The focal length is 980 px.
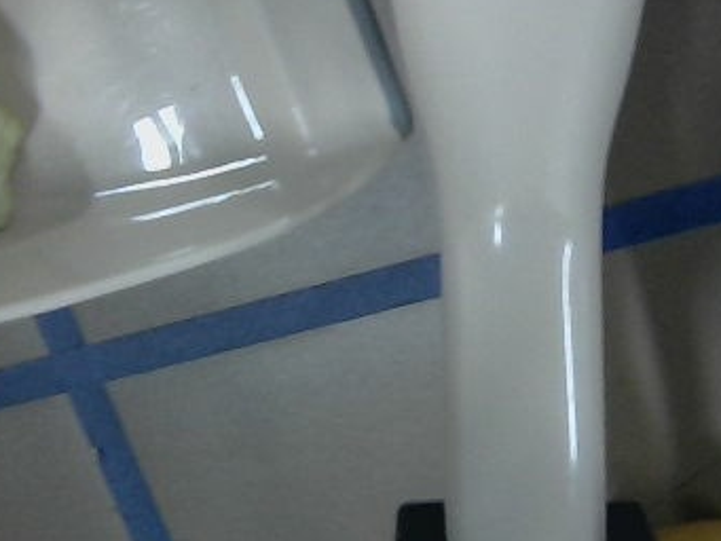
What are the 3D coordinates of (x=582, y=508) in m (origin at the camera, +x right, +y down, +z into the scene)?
(0.031, 0.033, 0.138)

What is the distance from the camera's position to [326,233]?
21.1cm

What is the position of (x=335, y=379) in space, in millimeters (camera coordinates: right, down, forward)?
(-5, 24, 222)

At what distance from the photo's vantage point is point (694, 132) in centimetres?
18.9

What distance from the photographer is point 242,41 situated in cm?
19.8

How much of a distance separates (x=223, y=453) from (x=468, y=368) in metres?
0.110

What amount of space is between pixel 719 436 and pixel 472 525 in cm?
9.5

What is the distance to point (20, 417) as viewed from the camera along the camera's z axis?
23.9 centimetres

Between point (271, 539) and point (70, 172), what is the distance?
0.097 meters

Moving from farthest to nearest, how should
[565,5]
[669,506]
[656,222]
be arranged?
[669,506]
[656,222]
[565,5]

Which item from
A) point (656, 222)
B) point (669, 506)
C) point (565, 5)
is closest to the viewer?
point (565, 5)

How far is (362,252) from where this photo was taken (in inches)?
8.32

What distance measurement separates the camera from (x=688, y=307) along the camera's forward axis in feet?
0.662

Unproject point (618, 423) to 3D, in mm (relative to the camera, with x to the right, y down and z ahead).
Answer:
(57, 34, 214)

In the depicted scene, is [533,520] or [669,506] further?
[669,506]

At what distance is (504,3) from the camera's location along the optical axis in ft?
0.419

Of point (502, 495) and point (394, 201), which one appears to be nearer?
point (502, 495)

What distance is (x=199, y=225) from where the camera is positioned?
0.684 feet

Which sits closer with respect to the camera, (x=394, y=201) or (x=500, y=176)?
(x=500, y=176)

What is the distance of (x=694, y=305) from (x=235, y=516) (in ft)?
0.385

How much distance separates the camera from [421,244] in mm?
208

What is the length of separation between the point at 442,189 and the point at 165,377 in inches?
4.41

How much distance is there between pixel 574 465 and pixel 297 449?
0.104 meters
